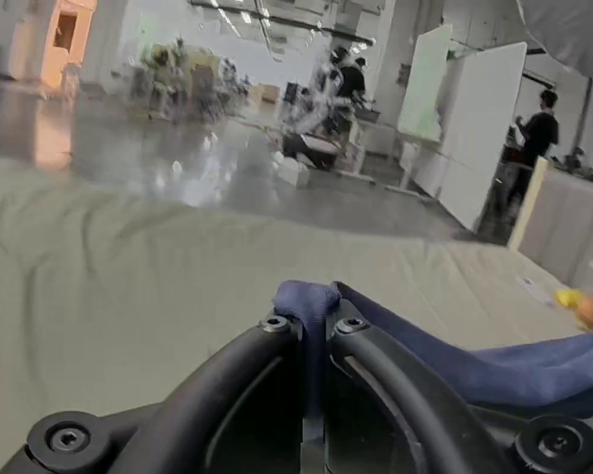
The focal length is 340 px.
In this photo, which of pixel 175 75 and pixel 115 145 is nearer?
pixel 115 145

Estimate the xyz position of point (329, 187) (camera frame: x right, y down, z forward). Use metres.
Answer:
(0.343, -0.511, 3.484)

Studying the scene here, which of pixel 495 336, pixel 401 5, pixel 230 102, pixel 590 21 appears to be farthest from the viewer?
pixel 230 102

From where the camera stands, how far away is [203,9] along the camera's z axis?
6.18 metres

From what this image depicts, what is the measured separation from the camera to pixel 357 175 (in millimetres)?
4096

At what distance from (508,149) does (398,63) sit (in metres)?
2.81

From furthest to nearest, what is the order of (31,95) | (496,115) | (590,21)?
(31,95)
(496,115)
(590,21)

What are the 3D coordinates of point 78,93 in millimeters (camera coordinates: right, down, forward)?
(-4226, -2476, 5256)

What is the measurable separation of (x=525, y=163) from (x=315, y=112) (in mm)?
2680

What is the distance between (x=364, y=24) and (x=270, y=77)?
246.4 cm

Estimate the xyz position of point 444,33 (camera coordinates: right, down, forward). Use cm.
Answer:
(183.6, -241.6, 336.7)

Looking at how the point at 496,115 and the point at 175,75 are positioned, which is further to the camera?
the point at 175,75

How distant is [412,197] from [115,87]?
5.76m

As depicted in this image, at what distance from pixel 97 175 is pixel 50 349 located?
230.3cm

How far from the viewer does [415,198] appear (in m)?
3.82

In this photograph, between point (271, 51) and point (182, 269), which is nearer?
point (182, 269)

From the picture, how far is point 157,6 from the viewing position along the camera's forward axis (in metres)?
5.80

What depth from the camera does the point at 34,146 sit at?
2.42m

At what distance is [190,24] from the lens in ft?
20.50

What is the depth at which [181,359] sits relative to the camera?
0.45 m

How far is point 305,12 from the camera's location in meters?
6.66

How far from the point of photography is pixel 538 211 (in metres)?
1.08

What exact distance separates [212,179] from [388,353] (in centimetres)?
295.4
